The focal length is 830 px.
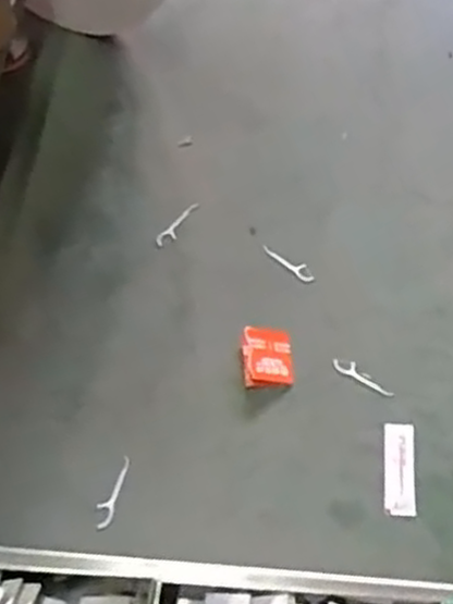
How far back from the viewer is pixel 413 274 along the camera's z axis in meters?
1.011

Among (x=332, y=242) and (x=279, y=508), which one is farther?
(x=332, y=242)

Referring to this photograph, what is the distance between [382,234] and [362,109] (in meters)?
0.212

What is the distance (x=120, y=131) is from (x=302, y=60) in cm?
28.0

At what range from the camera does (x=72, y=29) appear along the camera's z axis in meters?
1.226

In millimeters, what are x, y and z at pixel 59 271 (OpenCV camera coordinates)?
(-201, -39, 1030)

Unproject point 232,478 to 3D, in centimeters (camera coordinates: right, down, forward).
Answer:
(0.7, 18.1, 88.7)

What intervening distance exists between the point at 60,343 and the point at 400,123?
549mm

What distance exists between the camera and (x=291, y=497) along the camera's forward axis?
0.876 metres

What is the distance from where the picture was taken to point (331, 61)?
118.1cm

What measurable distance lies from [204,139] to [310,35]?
0.260 m

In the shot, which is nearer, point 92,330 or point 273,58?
point 92,330

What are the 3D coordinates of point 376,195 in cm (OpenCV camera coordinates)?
(19.6, -14.0, 107.2)

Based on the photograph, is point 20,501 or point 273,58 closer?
point 20,501

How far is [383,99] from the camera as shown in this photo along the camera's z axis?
1.154 m

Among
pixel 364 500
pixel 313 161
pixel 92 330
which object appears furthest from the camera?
pixel 313 161

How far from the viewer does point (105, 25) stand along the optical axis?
3.938ft

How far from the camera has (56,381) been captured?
0.933 meters

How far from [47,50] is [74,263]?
0.387 meters

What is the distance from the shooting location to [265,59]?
1.163 meters

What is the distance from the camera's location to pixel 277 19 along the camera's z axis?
1226 mm

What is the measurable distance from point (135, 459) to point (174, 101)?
0.505m

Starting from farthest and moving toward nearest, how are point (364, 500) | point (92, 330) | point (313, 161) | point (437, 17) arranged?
point (437, 17) > point (313, 161) > point (92, 330) > point (364, 500)
